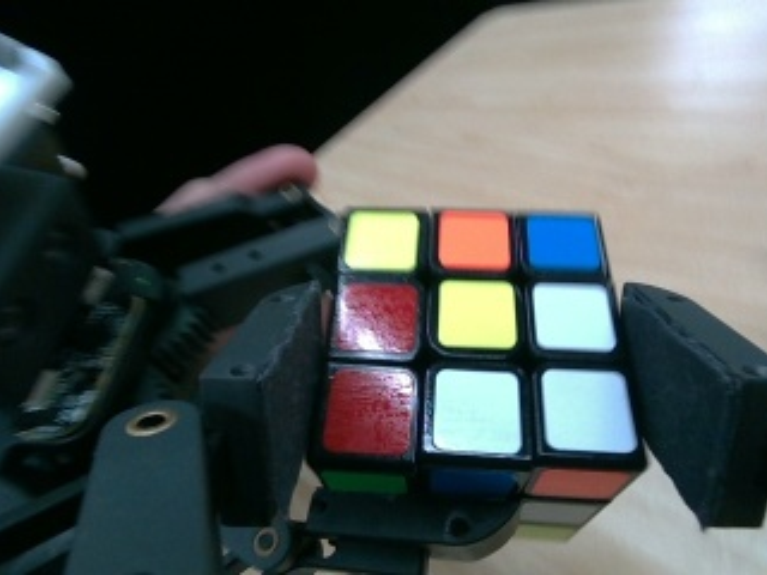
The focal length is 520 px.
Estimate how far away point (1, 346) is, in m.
0.091
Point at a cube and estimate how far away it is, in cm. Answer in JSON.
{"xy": [475, 317], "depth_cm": 9.4}
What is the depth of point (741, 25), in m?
0.386
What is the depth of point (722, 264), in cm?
24.3
